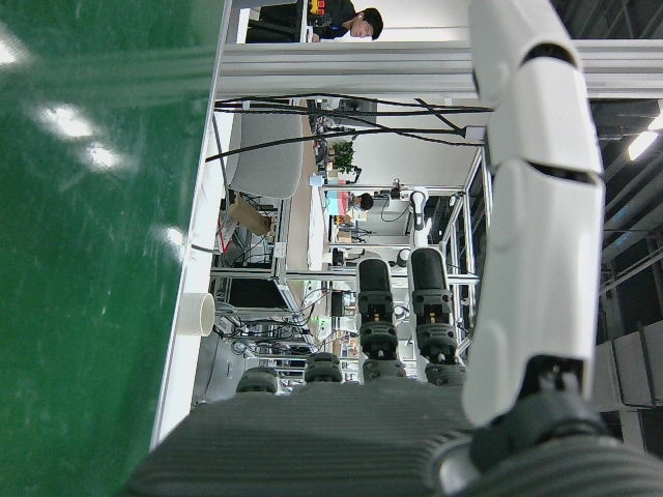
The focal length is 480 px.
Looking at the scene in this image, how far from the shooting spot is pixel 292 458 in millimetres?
78

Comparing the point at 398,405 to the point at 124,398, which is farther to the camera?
the point at 124,398

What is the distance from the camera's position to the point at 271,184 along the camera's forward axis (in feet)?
6.125

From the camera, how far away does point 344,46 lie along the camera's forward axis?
55.5 centimetres

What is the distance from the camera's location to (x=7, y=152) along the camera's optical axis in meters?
0.146

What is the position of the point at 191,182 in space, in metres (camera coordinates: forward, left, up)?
(0.334, 0.099, 0.048)

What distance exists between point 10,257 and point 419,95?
0.491m

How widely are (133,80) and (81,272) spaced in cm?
10.1

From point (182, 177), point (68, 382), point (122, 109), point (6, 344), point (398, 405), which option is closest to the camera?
point (398, 405)

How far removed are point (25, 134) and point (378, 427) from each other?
0.145m

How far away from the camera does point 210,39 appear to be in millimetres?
367

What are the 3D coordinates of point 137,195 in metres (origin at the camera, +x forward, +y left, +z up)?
(0.244, 0.099, 0.029)

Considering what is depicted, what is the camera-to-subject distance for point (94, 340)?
20.9 centimetres

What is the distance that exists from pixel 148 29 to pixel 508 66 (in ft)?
0.737

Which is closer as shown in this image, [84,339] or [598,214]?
[598,214]

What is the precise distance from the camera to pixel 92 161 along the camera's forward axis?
19.9 cm

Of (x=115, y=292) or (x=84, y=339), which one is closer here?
(x=84, y=339)

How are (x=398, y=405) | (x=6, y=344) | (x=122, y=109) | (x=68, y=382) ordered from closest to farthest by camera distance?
1. (x=398, y=405)
2. (x=6, y=344)
3. (x=68, y=382)
4. (x=122, y=109)

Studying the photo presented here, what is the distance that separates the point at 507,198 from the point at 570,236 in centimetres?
1.2

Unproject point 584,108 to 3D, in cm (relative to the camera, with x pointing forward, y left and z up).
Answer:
(7.8, -4.1, 2.3)

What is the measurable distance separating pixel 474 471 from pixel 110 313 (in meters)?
0.193

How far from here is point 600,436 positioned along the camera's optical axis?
0.068 meters

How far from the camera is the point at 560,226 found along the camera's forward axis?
0.072m
